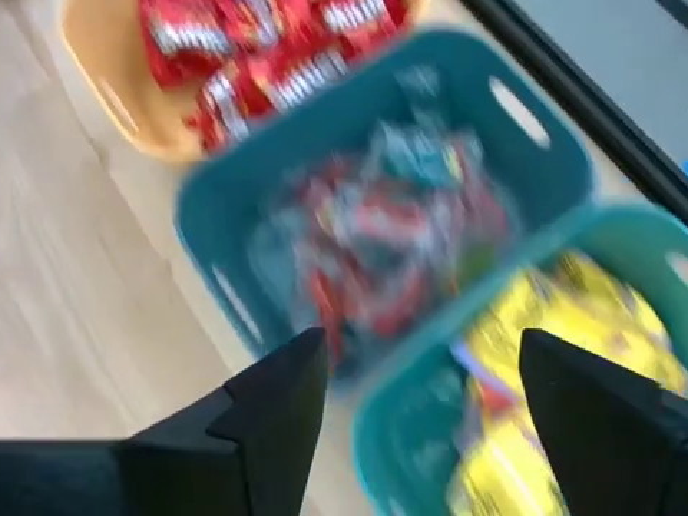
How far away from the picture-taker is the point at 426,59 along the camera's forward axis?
0.28 metres

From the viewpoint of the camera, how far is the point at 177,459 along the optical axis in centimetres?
4.4

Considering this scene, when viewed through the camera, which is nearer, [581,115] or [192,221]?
[192,221]

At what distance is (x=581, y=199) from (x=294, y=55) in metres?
0.20

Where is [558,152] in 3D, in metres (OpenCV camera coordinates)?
(0.122, -0.060, 0.255)

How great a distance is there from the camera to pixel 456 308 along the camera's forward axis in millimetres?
222

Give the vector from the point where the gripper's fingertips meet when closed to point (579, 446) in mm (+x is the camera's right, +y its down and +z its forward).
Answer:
(22, 13, -31)

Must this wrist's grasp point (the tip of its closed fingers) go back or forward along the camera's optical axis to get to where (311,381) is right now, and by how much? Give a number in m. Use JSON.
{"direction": "back", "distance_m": 0.019}

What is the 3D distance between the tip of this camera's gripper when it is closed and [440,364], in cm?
17.3

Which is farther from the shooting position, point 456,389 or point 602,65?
point 602,65

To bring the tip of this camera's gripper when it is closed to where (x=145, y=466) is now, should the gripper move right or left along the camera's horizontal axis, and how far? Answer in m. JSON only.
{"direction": "left", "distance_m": 0.036}

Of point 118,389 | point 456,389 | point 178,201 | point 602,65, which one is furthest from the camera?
point 602,65

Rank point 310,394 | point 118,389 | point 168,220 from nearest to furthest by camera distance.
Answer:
point 310,394
point 118,389
point 168,220

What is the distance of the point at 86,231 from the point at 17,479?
0.34m

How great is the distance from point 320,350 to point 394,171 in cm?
21.8

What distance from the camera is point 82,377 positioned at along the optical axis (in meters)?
0.31

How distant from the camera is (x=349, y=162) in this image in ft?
1.00

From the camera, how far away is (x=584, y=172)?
9.40 inches

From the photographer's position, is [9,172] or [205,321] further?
[9,172]

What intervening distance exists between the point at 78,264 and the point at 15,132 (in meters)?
0.12

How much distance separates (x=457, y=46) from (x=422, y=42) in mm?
22

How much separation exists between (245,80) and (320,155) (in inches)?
2.70

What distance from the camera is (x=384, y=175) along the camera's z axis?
29.7 centimetres

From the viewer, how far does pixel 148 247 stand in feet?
1.07

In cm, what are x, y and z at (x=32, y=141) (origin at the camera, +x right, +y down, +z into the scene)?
(-22.8, -8.6, 35.9)

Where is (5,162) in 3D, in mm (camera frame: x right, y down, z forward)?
(-245, -69, 356)

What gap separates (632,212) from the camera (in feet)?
0.76
